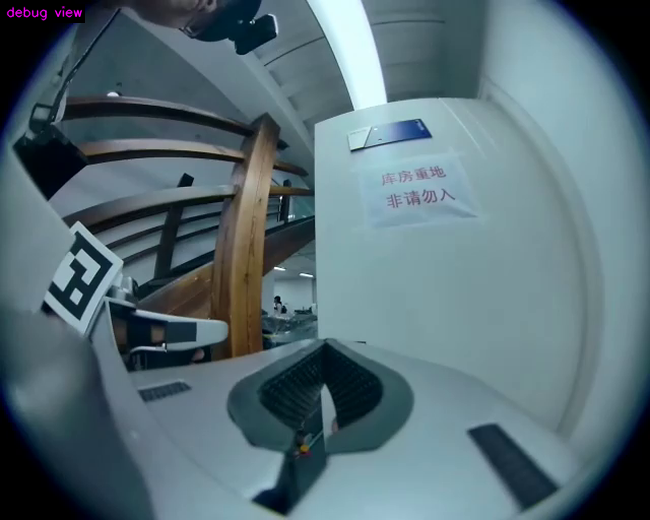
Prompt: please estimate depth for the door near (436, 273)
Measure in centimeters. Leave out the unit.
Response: 30.0

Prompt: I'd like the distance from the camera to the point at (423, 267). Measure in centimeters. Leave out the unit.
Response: 31.5

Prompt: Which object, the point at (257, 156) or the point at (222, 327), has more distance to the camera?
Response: point at (257, 156)

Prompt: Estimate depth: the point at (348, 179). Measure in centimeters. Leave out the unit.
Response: 43.5

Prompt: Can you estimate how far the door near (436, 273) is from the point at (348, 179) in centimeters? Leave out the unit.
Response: 36.0

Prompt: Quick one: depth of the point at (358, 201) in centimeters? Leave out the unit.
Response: 40.8

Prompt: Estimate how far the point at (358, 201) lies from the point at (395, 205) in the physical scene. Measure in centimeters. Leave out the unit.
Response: 10.3

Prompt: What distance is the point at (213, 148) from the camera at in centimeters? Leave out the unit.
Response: 44.6

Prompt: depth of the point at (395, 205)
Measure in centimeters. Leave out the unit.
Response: 36.5

